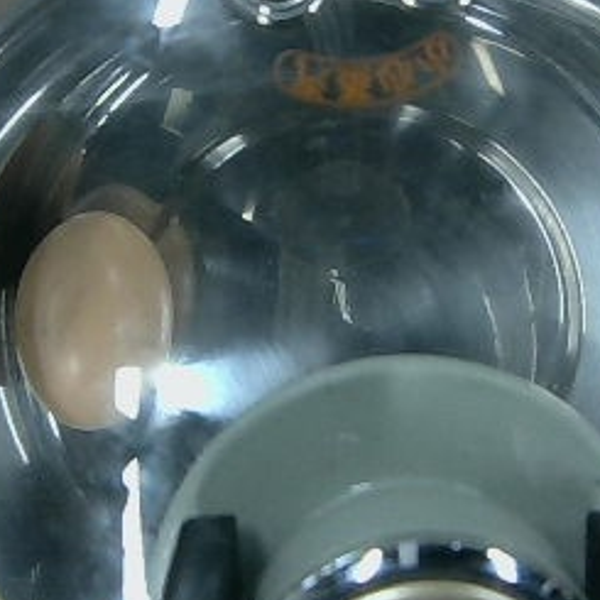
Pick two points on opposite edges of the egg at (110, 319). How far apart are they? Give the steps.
True size ≈ 3.5 cm
Edge pixels: (15, 319), (172, 319)
Size in pixels = 172 - 15 = 157 px
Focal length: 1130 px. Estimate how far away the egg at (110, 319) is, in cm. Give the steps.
Distance = focal length × true size / size in pixels = 1130 × 3.5 / 157 = 25.2 cm
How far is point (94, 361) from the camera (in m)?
0.255
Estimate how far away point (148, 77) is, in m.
0.244
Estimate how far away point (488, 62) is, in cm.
24.7
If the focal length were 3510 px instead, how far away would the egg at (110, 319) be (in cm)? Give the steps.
Distance = focal length × true size / size in pixels = 3510 × 3.5 / 157 = 78.2 cm
